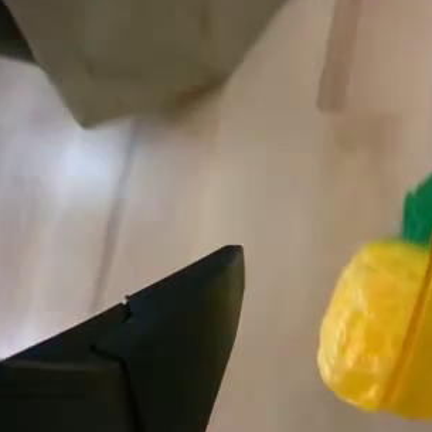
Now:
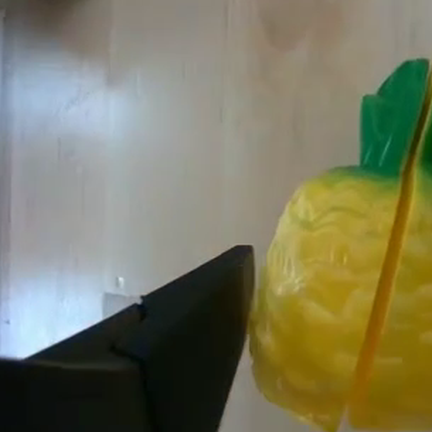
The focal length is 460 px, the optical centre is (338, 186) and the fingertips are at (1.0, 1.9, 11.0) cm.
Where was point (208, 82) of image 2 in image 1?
[290, 175]
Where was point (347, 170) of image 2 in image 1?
[397, 239]
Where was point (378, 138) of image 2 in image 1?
[416, 219]
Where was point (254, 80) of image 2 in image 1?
[325, 175]
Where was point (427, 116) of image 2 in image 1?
out of view
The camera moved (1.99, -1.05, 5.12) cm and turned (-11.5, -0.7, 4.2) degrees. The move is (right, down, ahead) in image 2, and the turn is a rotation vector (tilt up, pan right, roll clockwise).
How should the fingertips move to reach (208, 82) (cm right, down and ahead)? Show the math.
Match in image 1: (290, 175)
Lens distortion: small
Corrected for the turn = (290, 175) rotated by (11.5, 0.7, -4.2) degrees = (290, 85)
Disparity in x = 290 - 208 = 82 px
Pixels from centre = 290 - 338 = -48 px
Depth = (focal length * move right - pixels from centre * move ahead) / disparity = (460 * 1.99 - (-48) * 5.12) / 82 = (915.4 - (-245.76)) / 82 = 1161.16 / 82 = 14.2 cm
Right of the camera = (x - centre x) * depth / focal length = (208 - 338) * 14.2 / 460 = -4.0 cm
Down from the camera = (y - centre y) * depth / focal length = (82 - 186) * 14.2 / 460 = -3.2 cm
Offset = (right, down, depth) - fingertips = (-4.0, -3.2, 14.2) - (1.0, 1.9, 11.0) = (-5.0, -5.1, 3.2) cm
Between the fingers? no
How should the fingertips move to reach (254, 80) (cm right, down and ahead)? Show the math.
Match in image 1: (325, 175)
Lens distortion: small
Corrected for the turn = (325, 175) rotated by (11.5, 0.7, -4.2) degrees = (326, 82)
Disparity in x = 326 - 254 = 72 px
Pixels from centre = 326 - 338 = -12 px
Depth = (focal length * move right - pixels from centre * move ahead) / disparity = (460 * 1.99 - (-12) * 5.12) / 72 = (915.4 - (-61.44)) / 72 = 976.84 / 72 = 13.6 cm
Right of the camera = (x - centre x) * depth / focal length = (254 - 338) * 13.6 / 460 = -2.5 cm
Down from the camera = (y - centre y) * depth / focal length = (80 - 186) * 13.6 / 460 = -3.1 cm
Offset = (right, down, depth) - fingertips = (-2.5, -3.1, 13.6) - (1.0, 1.9, 11.0) = (-3.5, -5.0, 2.6) cm
Between the fingers? no
